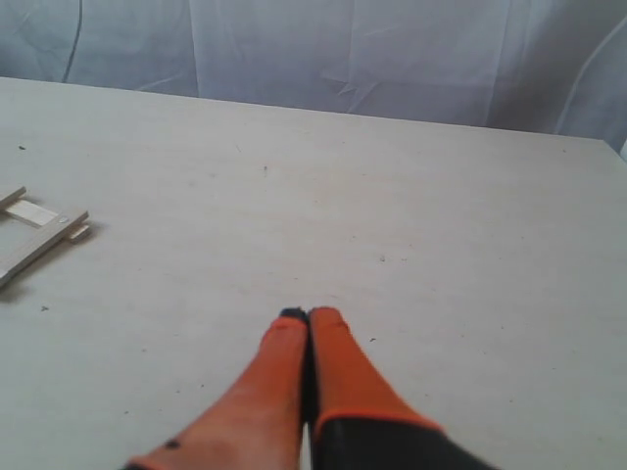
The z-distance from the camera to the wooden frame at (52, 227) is 407 mm.
